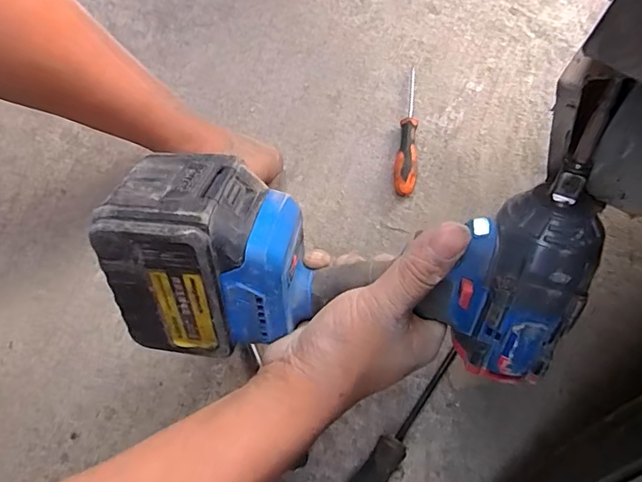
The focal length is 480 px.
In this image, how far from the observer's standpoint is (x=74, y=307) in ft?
1.503

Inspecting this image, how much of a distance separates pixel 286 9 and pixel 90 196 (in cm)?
32.4

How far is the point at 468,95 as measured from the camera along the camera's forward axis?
0.533 meters

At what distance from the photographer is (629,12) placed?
155mm

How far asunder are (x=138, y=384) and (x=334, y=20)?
1.505 ft

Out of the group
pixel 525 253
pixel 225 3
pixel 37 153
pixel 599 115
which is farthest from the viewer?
pixel 225 3

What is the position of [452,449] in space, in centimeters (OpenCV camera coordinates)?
(11.8, 18.7, 42.6)

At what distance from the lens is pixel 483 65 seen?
545 millimetres

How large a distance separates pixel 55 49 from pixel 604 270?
1.642ft

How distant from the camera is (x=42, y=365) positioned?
44.2cm

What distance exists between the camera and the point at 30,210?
49.5 cm

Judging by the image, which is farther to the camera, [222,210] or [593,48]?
[222,210]

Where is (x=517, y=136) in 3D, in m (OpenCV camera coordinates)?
(0.213, -0.113, 0.515)

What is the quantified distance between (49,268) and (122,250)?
0.867 ft

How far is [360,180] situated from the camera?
1.657 feet

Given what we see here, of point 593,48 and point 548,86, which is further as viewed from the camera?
point 548,86

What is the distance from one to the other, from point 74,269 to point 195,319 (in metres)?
0.245

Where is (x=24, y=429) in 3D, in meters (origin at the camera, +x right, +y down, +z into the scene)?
(-0.266, 0.169, 0.427)

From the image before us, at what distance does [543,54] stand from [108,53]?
468mm

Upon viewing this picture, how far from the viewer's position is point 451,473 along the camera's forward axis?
42.1 centimetres

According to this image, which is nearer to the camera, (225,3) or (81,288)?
(81,288)

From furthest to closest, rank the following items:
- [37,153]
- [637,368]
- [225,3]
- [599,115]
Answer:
[225,3]
[37,153]
[637,368]
[599,115]

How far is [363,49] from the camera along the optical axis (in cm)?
56.1
